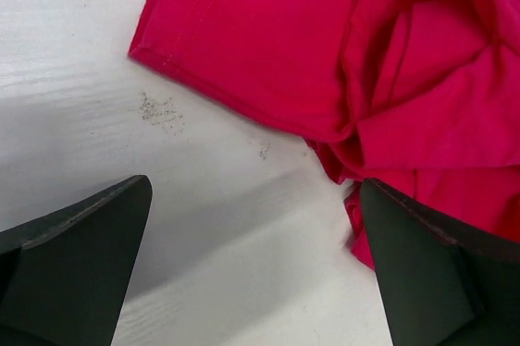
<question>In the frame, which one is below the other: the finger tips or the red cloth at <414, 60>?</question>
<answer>The finger tips.</answer>
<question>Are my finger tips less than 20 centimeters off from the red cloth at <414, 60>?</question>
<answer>Yes.</answer>
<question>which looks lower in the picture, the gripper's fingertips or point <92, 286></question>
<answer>Point <92, 286>.</answer>
